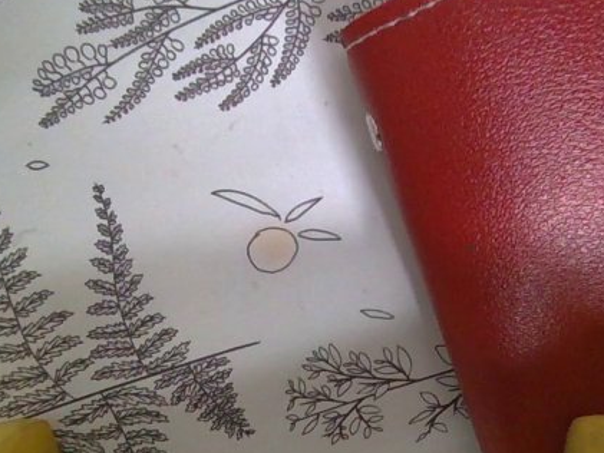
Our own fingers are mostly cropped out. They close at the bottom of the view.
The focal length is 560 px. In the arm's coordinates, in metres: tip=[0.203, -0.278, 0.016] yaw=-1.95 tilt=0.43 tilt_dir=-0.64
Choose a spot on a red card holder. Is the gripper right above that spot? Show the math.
Red card holder: at (567, 92)
Spot straight below the gripper: (326, 427)
Gap right in the picture: about 0.033 m
Gap up in the picture: about 0.054 m
Picture right, in the arm's axes = (cos(yaw), sin(yaw)) = (cos(-1.95), sin(-1.95)) = (-0.370, -0.929)
Picture up, in the arm's axes = (-sin(yaw), cos(yaw)) = (0.929, -0.370)
Move = gap right * picture right + gap up * picture up = 0.033 * (-0.370, -0.929) + 0.054 * (0.929, -0.370) = (0.038, -0.051) m
Goal = tip + move = (0.203, -0.278) + (0.038, -0.051) = (0.241, -0.329) m
Distance to move = sqrt(0.038^2 + (-0.051)^2) = 0.064 m
Lined up (within 0.02 m)? 0.064 >= 0.02, so no
